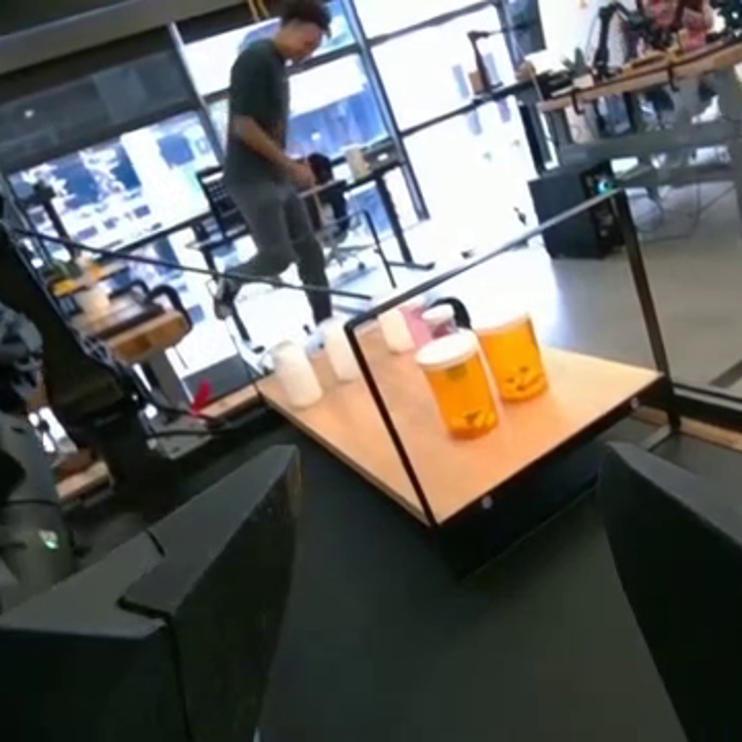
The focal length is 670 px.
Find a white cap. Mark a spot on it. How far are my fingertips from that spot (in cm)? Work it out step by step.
Where the fingertips would meet: pixel (468, 478), depth ≈ 10.9 cm
White cap: pixel (454, 349), depth ≈ 48.0 cm
Ahead = object depth − fingertip depth = 48.0 − 10.9 = 37.1 cm
Right of the fingertips ≈ 2.6 cm
Down from the fingertips ≈ -2.9 cm
Straight-line distance = √(ahead² + right² + down²) = √(37.1² + 2.6² + (-2.9)²) = 37.3 cm
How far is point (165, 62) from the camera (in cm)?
383.4
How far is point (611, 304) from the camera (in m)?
3.052
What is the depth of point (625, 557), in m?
0.096
